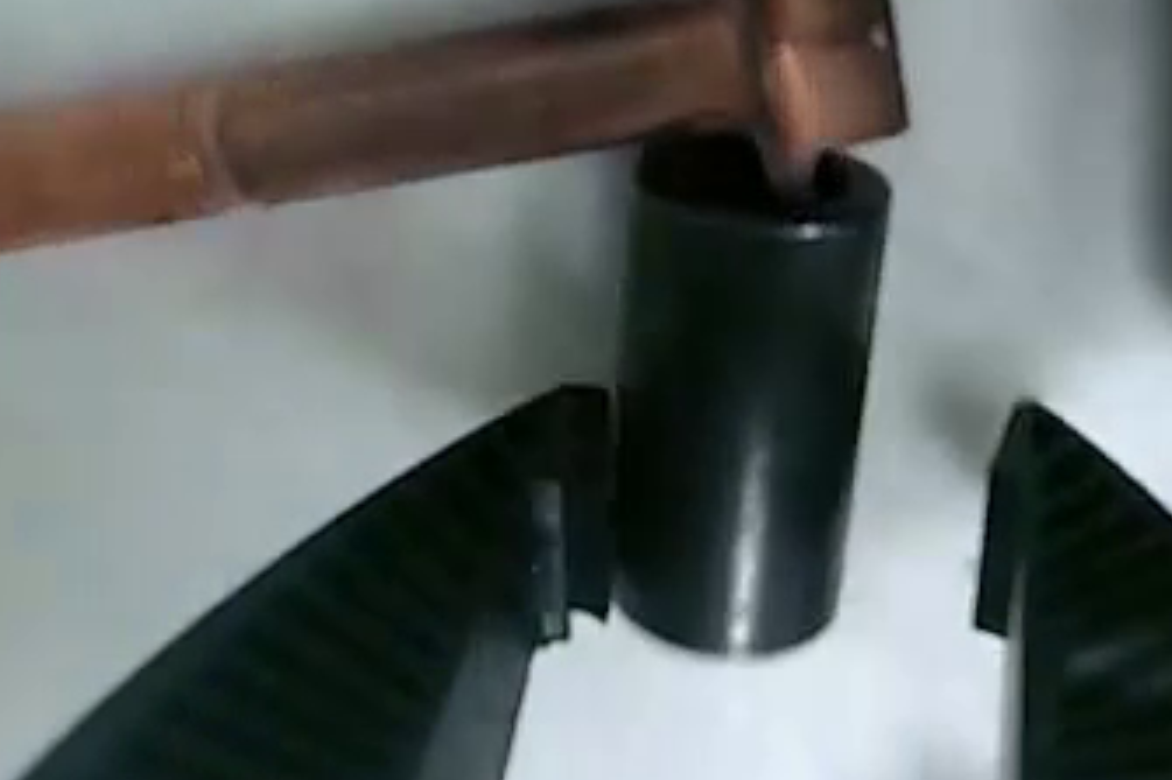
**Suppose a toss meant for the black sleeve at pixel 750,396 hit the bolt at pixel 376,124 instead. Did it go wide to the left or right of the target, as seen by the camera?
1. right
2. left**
2

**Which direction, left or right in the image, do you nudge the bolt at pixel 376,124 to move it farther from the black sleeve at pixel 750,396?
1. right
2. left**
2

